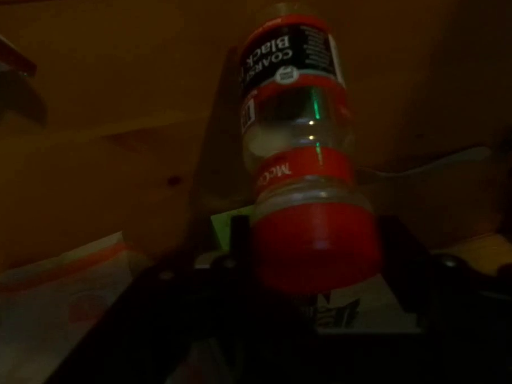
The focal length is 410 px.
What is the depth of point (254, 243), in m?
0.155
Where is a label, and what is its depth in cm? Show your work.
Position in the image: (306, 161)
Edge pixels: (256, 173), (349, 163)
Size in the image = sqrt((349 - 256)**2 + (173 - 163)**2) = 94 px
Physical size ~ 3.9 cm
Distance from the camera = focal length * physical size / size in the image = 410 * 3.9 / 94 = 17.0 cm
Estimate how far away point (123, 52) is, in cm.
22.6
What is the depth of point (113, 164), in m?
0.273
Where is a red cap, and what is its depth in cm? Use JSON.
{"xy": [316, 242], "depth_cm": 14.3}
